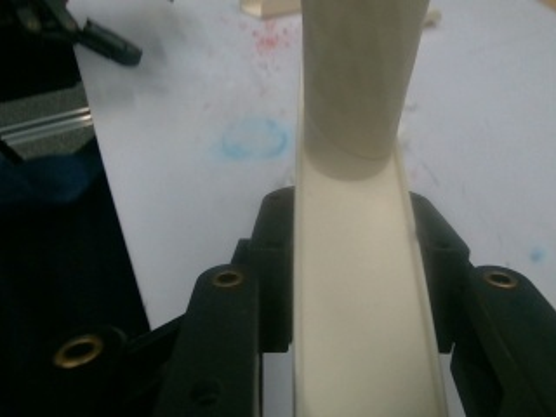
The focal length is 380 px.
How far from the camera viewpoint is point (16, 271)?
0.279 metres

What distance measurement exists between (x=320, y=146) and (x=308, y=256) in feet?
0.099

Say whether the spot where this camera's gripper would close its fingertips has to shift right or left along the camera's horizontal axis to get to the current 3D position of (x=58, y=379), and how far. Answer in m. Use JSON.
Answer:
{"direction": "left", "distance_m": 0.050}

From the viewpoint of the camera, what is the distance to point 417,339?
0.227 ft

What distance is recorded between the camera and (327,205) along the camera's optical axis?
89 mm

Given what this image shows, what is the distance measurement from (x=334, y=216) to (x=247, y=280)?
0.088 ft

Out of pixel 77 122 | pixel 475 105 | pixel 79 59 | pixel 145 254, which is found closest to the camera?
pixel 145 254

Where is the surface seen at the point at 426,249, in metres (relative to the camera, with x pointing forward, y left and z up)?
(0.080, -0.032, -0.009)

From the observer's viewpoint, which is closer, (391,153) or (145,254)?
(391,153)

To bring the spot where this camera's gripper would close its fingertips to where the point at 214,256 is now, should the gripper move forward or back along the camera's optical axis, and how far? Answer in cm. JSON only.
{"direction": "forward", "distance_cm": 12.1}

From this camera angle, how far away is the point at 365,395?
65mm

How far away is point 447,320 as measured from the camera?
75 millimetres

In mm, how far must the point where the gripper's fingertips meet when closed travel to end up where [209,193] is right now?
162

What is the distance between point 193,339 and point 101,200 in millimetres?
291

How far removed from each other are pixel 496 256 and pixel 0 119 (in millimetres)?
1479

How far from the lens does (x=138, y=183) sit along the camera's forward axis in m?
0.266

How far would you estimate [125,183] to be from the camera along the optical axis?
266 mm

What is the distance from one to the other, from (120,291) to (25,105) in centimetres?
130.6

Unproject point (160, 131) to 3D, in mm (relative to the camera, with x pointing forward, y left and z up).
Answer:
(295, 88, 59)

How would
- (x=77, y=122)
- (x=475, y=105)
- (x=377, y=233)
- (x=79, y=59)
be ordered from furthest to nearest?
(x=77, y=122) > (x=79, y=59) > (x=475, y=105) > (x=377, y=233)

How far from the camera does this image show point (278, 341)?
7.8 centimetres

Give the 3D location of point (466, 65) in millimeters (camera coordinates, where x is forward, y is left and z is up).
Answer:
(341, -179, 136)

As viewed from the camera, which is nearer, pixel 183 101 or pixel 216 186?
pixel 216 186

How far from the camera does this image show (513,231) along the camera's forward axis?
0.235 m

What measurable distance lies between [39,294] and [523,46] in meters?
0.478

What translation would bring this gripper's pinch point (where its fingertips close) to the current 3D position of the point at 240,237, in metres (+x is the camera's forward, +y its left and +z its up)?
(0.128, 0.042, -0.011)

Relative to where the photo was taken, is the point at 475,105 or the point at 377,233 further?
the point at 475,105
